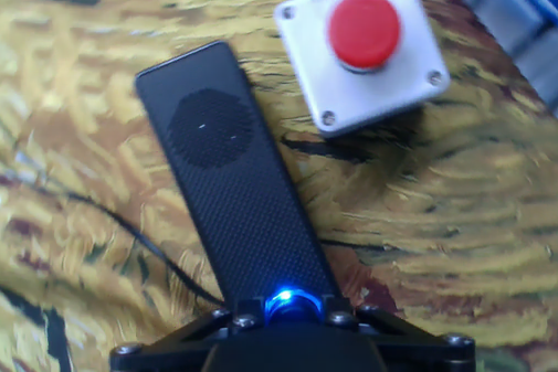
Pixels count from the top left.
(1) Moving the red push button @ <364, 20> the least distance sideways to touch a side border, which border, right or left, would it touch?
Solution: right
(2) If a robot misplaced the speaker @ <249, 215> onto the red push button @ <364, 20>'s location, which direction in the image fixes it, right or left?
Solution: left
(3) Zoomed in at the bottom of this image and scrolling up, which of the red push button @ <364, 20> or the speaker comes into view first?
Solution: the speaker
